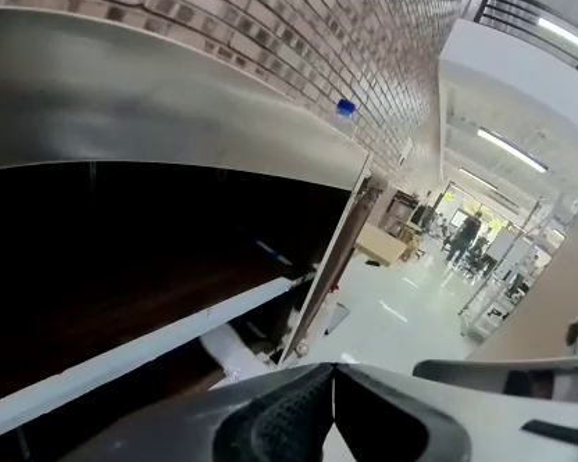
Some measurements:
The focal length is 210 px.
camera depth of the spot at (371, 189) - 52 centimeters.
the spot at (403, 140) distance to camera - 198 centimeters.
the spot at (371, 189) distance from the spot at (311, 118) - 35 centimeters.
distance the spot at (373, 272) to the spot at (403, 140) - 161 centimeters.
